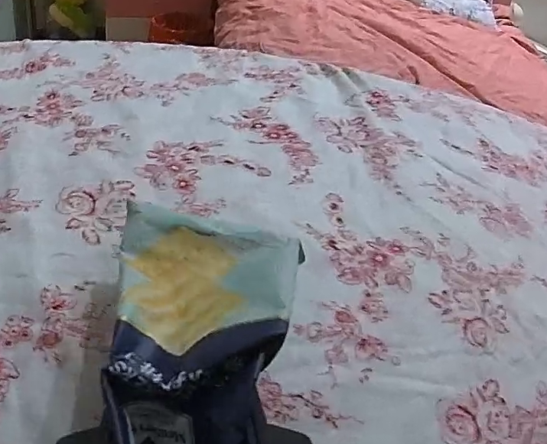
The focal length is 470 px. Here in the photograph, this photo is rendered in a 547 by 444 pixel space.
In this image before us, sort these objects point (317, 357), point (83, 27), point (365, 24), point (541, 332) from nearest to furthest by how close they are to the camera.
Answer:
point (317, 357)
point (541, 332)
point (365, 24)
point (83, 27)

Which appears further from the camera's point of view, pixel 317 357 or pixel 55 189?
pixel 55 189

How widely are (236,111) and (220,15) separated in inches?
49.04

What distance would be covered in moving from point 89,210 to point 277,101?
147 mm

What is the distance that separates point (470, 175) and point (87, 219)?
0.720ft

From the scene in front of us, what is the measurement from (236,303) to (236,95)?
20.5cm

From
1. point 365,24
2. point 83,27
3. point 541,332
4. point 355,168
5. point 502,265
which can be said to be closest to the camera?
point 541,332

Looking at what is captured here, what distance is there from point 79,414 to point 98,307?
4.0cm

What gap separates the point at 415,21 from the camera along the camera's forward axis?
164.1 cm

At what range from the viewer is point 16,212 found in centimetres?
17.5

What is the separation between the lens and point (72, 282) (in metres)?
0.154

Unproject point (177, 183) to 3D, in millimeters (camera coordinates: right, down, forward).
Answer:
(-42, -17, 207)

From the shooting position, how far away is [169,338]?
0.093 metres

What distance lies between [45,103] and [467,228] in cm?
24.0

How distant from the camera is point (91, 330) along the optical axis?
5.58 inches

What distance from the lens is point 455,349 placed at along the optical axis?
0.555 feet

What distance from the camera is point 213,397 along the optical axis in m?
0.089

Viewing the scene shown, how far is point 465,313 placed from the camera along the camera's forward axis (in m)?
0.185

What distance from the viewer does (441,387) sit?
0.508 ft

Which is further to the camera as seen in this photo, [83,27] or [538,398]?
[83,27]

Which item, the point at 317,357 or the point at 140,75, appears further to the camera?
the point at 140,75

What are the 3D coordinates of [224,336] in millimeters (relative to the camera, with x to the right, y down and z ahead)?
(-10, 24, 95)

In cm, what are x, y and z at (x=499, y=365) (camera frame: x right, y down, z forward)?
(9.3, 5.3, 16.8)
